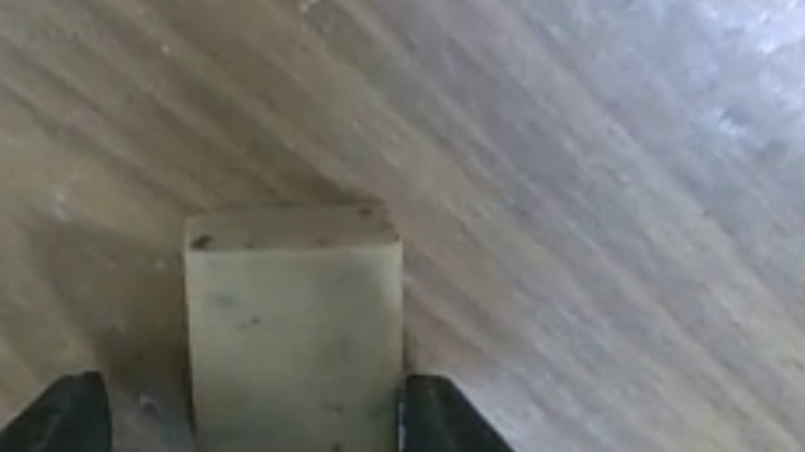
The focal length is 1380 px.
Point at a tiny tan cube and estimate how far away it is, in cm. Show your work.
Position in the image: (292, 289)
Edge pixels: (190, 364), (400, 364)
Apparent span = 400 - 190 = 210 px
Physical span ~ 2.2 cm
Distance from the camera = focal length * physical span / apparent span = 1380 * 2.2 / 210 = 14.5 cm
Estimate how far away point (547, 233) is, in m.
0.150
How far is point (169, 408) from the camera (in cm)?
15.6
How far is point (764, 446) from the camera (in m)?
0.161
